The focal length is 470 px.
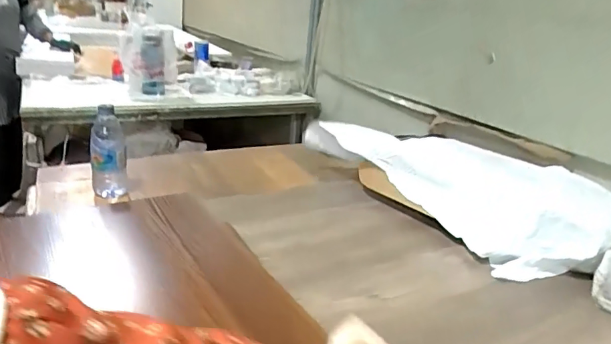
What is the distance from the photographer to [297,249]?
0.834 m

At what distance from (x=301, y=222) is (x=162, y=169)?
0.398 meters

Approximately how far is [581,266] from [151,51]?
5.012 feet

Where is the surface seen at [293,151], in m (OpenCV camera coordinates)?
(-0.034, -0.059, 1.350)

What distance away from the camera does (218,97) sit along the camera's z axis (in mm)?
2014

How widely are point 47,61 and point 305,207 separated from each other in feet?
5.204

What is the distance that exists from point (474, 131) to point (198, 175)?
2.538 feet

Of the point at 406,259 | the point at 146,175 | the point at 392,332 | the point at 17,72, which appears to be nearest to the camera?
the point at 392,332

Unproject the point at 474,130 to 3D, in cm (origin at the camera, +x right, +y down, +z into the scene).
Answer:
(48.1, -11.7, 132.9)

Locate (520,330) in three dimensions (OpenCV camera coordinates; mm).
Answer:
(305, 224, 664)

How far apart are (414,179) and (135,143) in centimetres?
143.5

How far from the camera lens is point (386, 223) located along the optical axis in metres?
0.956

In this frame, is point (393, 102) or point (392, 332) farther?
point (393, 102)

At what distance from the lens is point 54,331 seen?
274 mm

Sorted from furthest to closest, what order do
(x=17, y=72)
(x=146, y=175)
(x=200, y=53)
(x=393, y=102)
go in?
1. (x=200, y=53)
2. (x=17, y=72)
3. (x=393, y=102)
4. (x=146, y=175)

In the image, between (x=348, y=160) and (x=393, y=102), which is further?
(x=393, y=102)

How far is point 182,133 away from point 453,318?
180.0cm

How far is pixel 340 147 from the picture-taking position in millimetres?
1195

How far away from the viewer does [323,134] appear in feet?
3.748

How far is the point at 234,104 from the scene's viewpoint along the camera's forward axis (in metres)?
1.965

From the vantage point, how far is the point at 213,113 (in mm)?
1717

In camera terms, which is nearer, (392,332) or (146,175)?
(392,332)

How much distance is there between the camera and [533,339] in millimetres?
649
